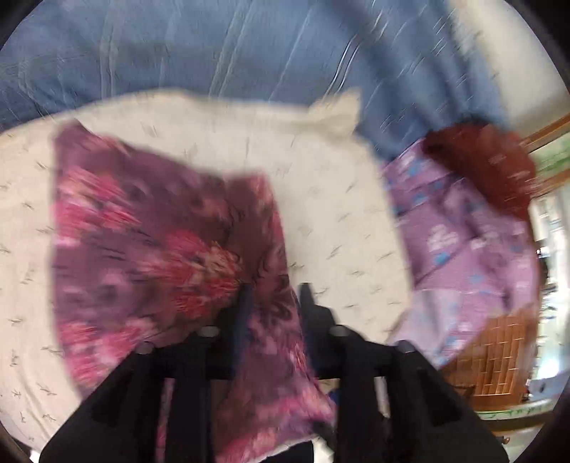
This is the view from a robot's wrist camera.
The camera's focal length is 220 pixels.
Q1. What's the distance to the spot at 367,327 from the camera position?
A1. Approximately 27.1 cm

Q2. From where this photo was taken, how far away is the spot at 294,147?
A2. Approximately 28.8 cm

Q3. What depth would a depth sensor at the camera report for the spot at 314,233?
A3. Approximately 26.5 cm

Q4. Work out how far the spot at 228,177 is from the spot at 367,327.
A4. Approximately 26.8 cm

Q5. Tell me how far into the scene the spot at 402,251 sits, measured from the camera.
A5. Approximately 33.2 cm

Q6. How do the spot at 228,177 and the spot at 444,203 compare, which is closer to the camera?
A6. The spot at 228,177

